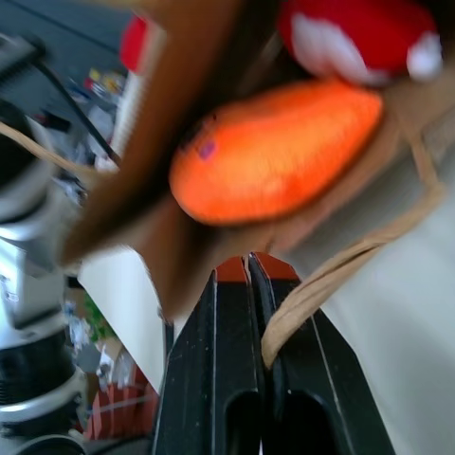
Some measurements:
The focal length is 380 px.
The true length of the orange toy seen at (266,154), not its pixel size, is 3.8 in.
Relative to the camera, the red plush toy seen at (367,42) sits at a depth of 5.8 in.
